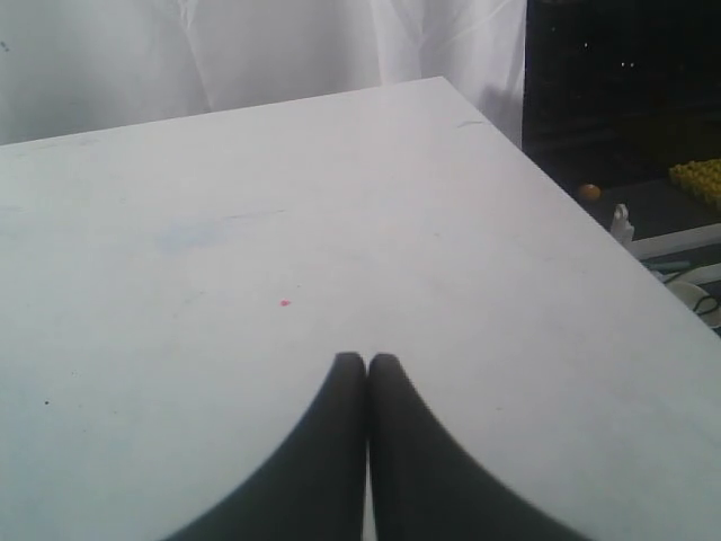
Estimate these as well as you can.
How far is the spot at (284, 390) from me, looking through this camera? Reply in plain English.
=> 33.9 centimeters or so.
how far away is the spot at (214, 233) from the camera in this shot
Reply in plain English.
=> That's 49.2 centimeters.
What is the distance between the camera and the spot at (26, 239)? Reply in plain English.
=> I'd estimate 50.8 centimeters.
